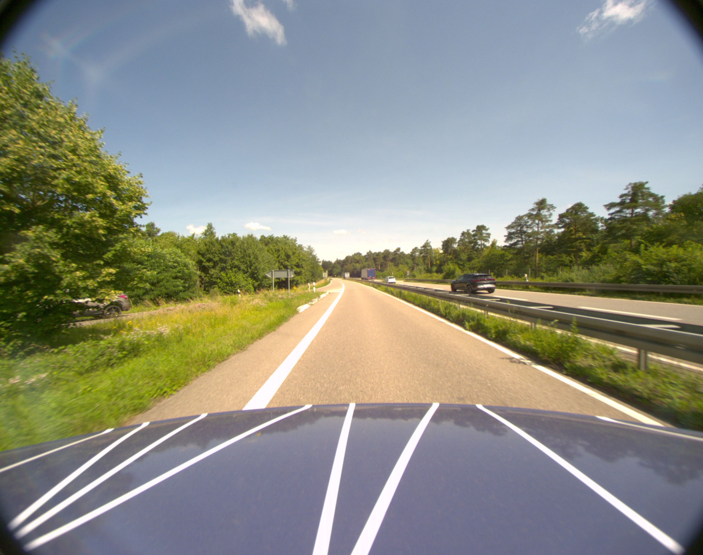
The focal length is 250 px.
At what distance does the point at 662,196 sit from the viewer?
4440 centimetres

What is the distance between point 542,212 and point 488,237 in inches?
721

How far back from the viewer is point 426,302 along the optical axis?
1199 centimetres

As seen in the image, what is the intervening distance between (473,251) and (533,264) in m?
17.8

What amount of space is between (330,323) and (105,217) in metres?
6.65

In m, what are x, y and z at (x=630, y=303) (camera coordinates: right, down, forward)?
(12.47, 1.02, 11.08)

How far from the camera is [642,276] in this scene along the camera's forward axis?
12.0 metres

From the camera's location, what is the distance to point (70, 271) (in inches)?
214

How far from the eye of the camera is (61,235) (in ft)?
17.8

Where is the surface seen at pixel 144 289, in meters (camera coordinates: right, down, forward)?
(-6.06, 0.28, 7.19)

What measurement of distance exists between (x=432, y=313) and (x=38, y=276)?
11028 millimetres

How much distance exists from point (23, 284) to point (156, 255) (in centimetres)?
2154

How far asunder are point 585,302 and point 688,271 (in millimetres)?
3989

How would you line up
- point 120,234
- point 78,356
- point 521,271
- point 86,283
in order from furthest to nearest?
point 521,271
point 120,234
point 86,283
point 78,356

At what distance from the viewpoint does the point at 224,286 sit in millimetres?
31313

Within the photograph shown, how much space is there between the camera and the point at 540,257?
2634 inches

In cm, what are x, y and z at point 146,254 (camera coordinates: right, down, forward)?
(-554, -69, 660)

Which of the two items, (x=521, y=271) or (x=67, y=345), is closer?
(x=67, y=345)

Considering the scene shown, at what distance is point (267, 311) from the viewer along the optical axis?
11.8m

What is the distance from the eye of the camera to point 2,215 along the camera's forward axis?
15.1ft

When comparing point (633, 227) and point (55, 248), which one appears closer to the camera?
point (55, 248)

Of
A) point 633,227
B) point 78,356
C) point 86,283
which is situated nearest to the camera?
point 78,356

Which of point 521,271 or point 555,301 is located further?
point 521,271
